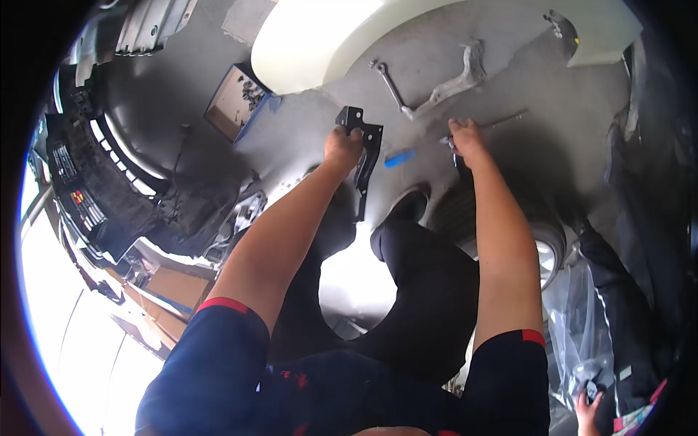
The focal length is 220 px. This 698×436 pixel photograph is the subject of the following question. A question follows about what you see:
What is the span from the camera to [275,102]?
1.839 feet

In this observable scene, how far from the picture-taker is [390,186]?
725mm

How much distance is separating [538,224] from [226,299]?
770mm

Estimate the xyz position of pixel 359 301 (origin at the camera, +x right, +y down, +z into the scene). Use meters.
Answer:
(-0.020, 0.485, 1.349)

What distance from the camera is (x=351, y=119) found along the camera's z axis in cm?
44.3

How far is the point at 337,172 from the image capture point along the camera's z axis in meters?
0.385

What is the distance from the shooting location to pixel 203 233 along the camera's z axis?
0.580 metres

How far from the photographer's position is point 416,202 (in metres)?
0.710

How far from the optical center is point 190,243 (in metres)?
0.546

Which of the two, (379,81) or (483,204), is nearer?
(483,204)

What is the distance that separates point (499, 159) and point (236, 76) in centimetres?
88.2

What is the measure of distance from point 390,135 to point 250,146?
1.541ft

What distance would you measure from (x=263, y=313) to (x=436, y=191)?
649mm

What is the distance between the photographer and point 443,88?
490mm

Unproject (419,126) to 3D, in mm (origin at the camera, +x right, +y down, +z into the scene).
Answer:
(164, -283, 585)

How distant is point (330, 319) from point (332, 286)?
0.706 ft

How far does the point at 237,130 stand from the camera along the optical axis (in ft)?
2.004

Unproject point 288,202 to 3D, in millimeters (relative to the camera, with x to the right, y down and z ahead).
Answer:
(-103, -30, 296)

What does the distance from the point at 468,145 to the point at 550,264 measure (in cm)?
59.5
